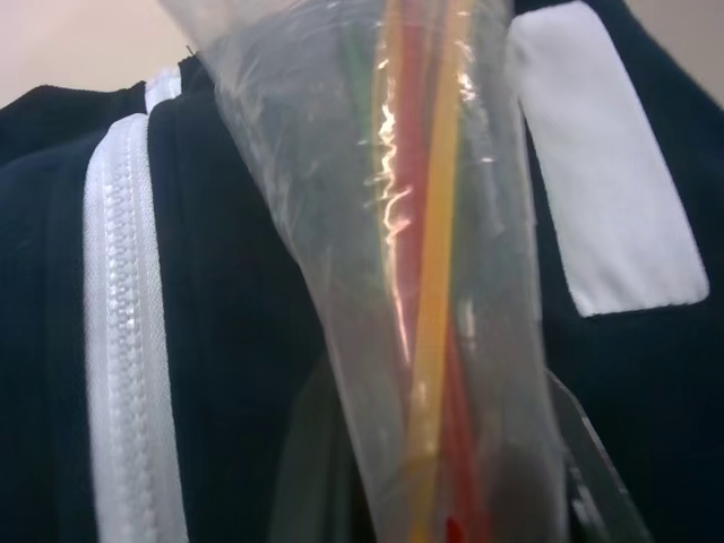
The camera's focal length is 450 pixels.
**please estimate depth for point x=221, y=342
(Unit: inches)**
Looks like 3.6 in.

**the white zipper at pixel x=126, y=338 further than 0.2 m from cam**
No

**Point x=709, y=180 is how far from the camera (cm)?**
10.1 cm or so.

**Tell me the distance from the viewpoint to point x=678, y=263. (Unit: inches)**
Estimated at 3.7 in.

